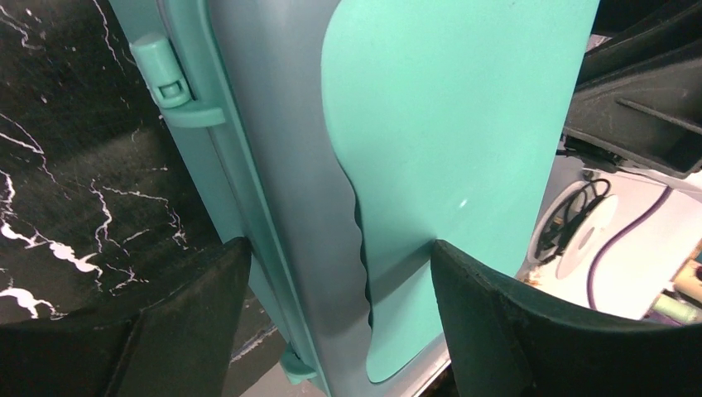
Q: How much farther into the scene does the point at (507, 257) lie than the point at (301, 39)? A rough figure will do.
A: 0.14m.
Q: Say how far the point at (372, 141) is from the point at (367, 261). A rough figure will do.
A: 0.04m.
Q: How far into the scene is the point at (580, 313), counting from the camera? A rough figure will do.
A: 0.07m.
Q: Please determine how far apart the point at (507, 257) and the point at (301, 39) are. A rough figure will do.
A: 0.18m.
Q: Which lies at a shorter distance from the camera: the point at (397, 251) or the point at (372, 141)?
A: The point at (372, 141).
